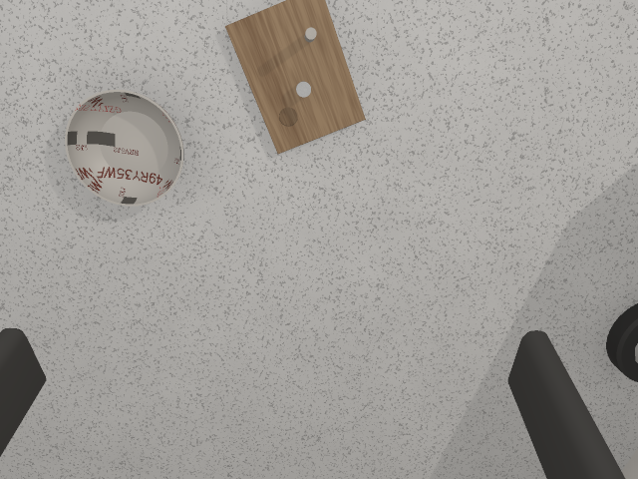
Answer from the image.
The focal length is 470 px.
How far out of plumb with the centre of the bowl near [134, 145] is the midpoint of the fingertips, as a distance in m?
0.132
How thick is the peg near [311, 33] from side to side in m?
0.008
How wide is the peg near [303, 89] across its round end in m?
0.012
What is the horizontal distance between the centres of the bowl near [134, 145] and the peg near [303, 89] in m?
0.150
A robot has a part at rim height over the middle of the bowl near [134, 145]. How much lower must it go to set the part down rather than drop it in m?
0.022
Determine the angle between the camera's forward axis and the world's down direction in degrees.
20
